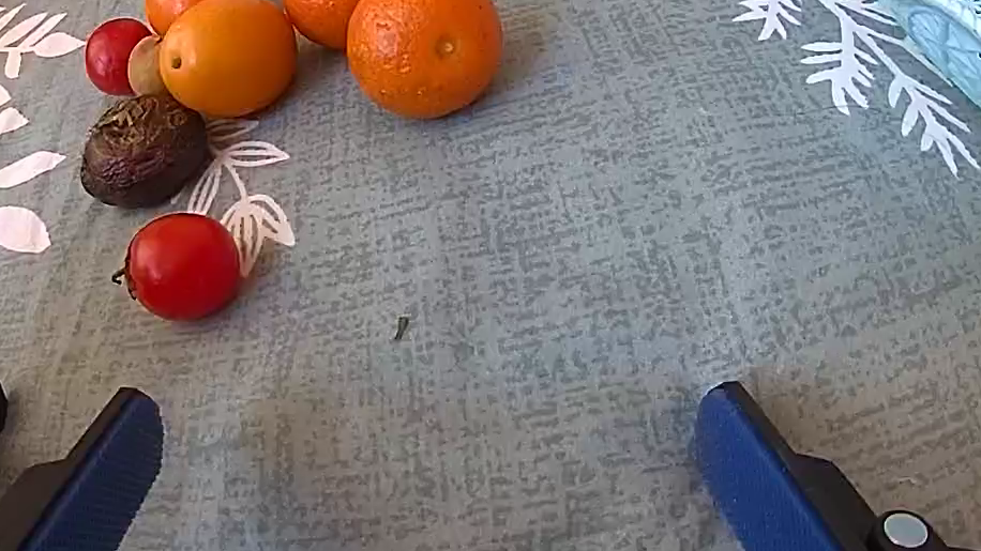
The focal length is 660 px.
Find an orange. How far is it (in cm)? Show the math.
Position in the image: (425, 37)
Opposite edges: (349, 35), (500, 50)
Size in the image = √((500 - 349)² + (50 - 35)²) = 152 px
Real size ≈ 3.8 cm
Distance from the camera = focal length × real size / size in the image = 660 × 3.8 / 152 = 16.5 cm
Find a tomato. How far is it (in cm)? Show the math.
Position in the image: (181, 259)
Opposite edges: (182, 213), (182, 319)
Size in the image = 319 - 213 = 106 px
Real size ≈ 2.5 cm
Distance from the camera = focal length × real size / size in the image = 660 × 2.5 / 106 = 15.6 cm
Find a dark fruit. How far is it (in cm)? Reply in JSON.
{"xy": [146, 149], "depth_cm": 17.5}
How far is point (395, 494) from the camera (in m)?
0.113
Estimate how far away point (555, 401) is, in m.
0.117
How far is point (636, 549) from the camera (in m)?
0.095
